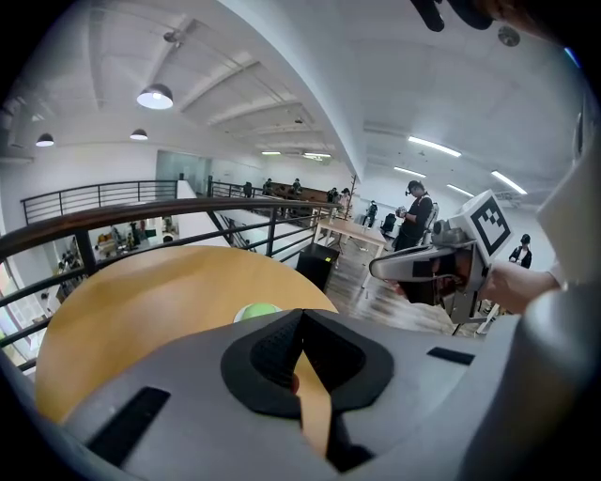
(1) Estimate how far from the lens the surface at (x=256, y=304) is. I need it in m. Just the number.
Solution: 0.42
(2) how far is the surface at (x=326, y=166) from the surface at (x=256, y=304) in real life
I need it in m. Just the number.
Solution: 6.83
(3) Camera-to-surface at (x=300, y=138) range? I need it in m. Just the number.
Solution: 5.59
(4) Which is nearer to us in this shot, the surface at (x=351, y=281) or the surface at (x=326, y=166)?
Solution: surface at (x=351, y=281)
(5) Estimate the extra distance from the camera to the surface at (x=329, y=114) compared with the surface at (x=223, y=288). I need it in m. Just the number.
Solution: 1.06
(6) The surface at (x=172, y=252): less than 0.3 m from camera? Write 1 for yes and 0 for no.
Solution: 0
